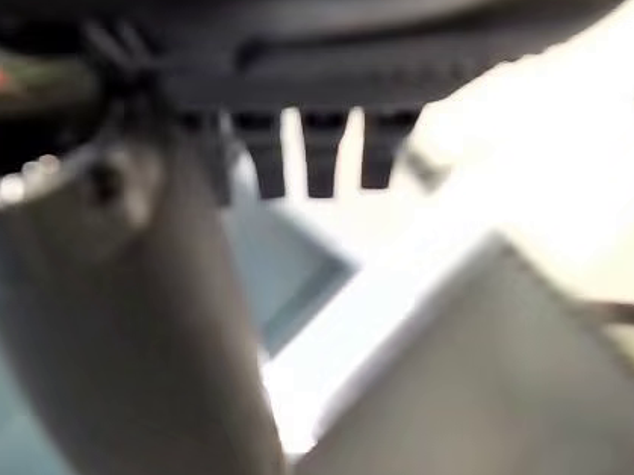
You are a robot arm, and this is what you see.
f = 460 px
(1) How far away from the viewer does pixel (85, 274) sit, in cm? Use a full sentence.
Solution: Looking through the camera, pixel (85, 274) is about 6.4 centimeters away.
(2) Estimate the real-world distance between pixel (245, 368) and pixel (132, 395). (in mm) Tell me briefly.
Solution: Straight-line distance, pixel (245, 368) to pixel (132, 395): 22 millimeters.
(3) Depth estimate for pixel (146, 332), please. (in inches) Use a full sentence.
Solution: The estimated depth of pixel (146, 332) from the camera is 2.8 inches.
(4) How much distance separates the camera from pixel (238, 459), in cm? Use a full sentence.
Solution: In this image, the depth of pixel (238, 459) is roughly 8.6 centimeters.
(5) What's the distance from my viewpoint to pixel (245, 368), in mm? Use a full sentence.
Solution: Measured from the camera, pixel (245, 368) is 90 millimeters away.
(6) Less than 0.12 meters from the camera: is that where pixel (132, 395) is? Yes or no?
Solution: yes
